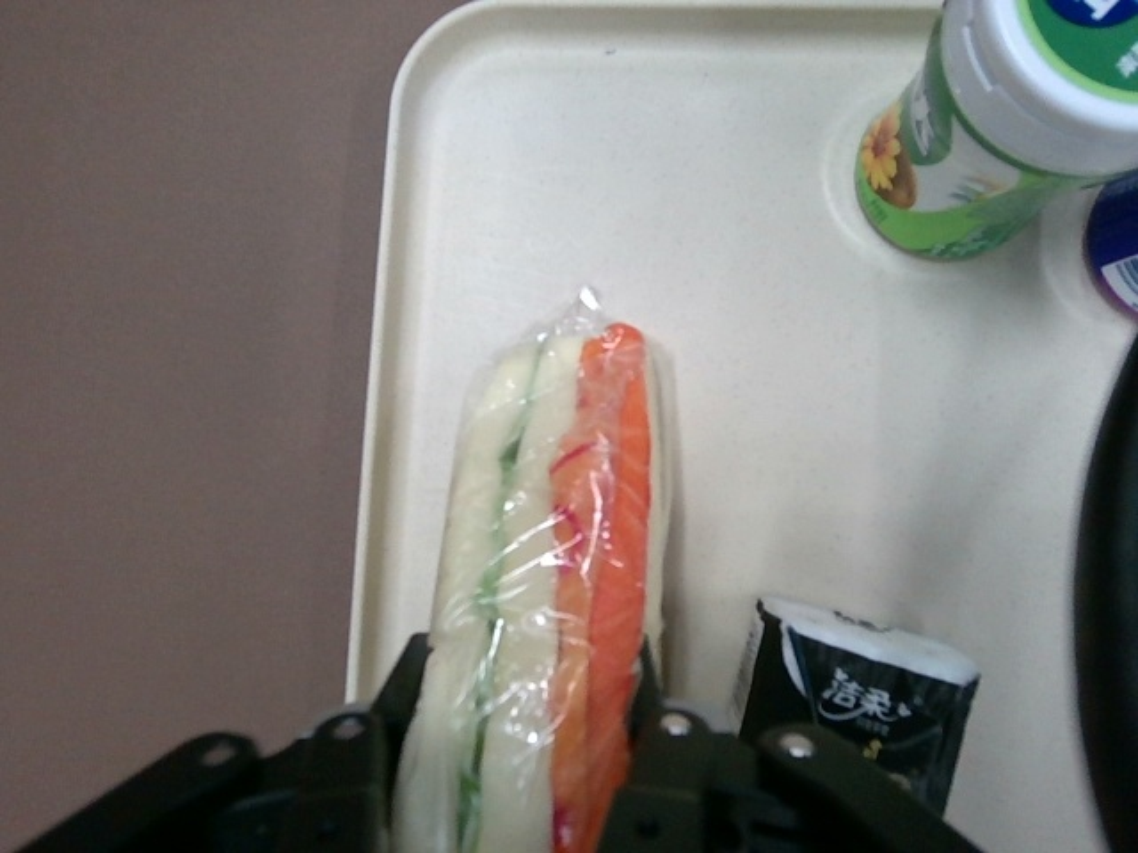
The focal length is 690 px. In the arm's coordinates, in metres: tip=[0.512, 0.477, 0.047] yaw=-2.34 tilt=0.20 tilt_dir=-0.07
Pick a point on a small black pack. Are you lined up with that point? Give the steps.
Small black pack: pixel (859, 697)
Going straight down, the gripper lands at: (533, 662)
Offset right in the image ≈ 0.075 m
Offset up in the image ≈ -0.013 m
Image right, in the arm's axes = (cos(yaw), sin(yaw)) = (cos(-2.34), sin(-2.34)) = (-0.696, -0.718)
Image up, in the arm's axes = (-sin(yaw), cos(yaw)) = (0.718, -0.696)
Move = offset right × image right + offset up × image up = 0.075 × (-0.696, -0.718) + (-0.013) × (0.718, -0.696) = (-0.062, -0.045) m
New position = tip + move = (0.512, 0.477) + (-0.062, -0.045) = (0.450, 0.432) m
Length of the move = √((-0.062)² + (-0.045)²) = 0.077 m
Lined up (within 0.02 m)? 0.077 ≥ 0.02, so no
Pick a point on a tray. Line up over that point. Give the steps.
Tray: pixel (763, 446)
Going straight down, the gripper lands at: (533, 662)
Offset right in the image ≈ 0.058 m
Offset up in the image ≈ 0.048 m
Image right, in the arm's axes = (cos(yaw), sin(yaw)) = (cos(-2.34), sin(-2.34)) = (-0.696, -0.718)
Image up, in the arm's axes = (-sin(yaw), cos(yaw)) = (0.718, -0.696)
Move = offset right × image right + offset up × image up = 0.058 × (-0.696, -0.718) + 0.048 × (0.718, -0.696) = (-0.006, -0.075) m
New position = tip + move = (0.512, 0.477) + (-0.006, -0.075) = (0.506, 0.402) m
Length of the move = √((-0.006)² + (-0.075)²) = 0.075 m
Lined up before the move (within 0.02 m)? 0.075 ≥ 0.02, so no
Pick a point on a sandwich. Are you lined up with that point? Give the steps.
Sandwich: pixel (541, 571)
Going straight down, the gripper lands at: (533, 662)
Offset right in the image ≈ 0.005 m
Offset up in the image ≈ 0.024 m
Image right, in the arm's axes = (cos(yaw), sin(yaw)) = (cos(-2.34), sin(-2.34)) = (-0.696, -0.718)
Image up, in the arm's axes = (-sin(yaw), cos(yaw)) = (0.718, -0.696)
Move = offset right × image right + offset up × image up = 0.005 × (-0.696, -0.718) + 0.024 × (0.718, -0.696) = (0.014, -0.020) m
New position = tip + move = (0.512, 0.477) + (0.014, -0.020) = (0.526, 0.457) m
Length of the move = √(0.014² + (-0.020)²) = 0.024 m
Lined up (within 0.02 m)? 0.024 ≥ 0.02, so no
